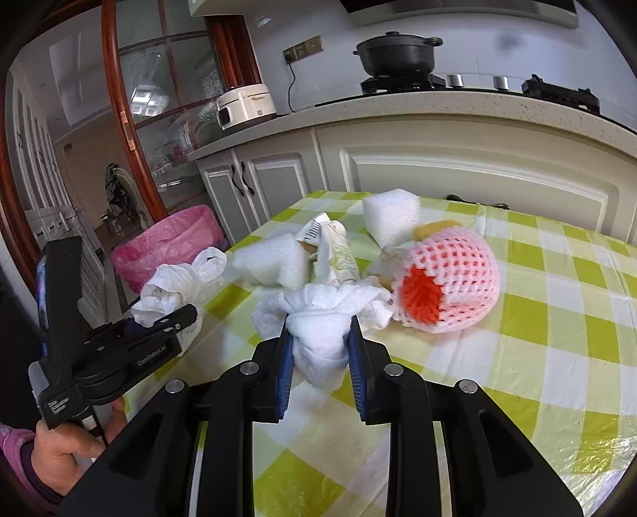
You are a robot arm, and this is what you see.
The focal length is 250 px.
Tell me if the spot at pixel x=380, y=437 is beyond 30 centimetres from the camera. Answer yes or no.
no
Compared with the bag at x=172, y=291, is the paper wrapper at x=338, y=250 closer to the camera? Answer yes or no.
no
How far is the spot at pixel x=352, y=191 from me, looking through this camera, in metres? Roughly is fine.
About 0.57 metres from the camera.
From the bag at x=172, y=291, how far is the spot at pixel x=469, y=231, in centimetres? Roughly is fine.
The distance is about 26 centimetres.
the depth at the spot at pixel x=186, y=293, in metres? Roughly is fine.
It's 0.21 metres away.
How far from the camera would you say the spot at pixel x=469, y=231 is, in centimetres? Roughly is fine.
Roughly 17 centimetres from the viewpoint.
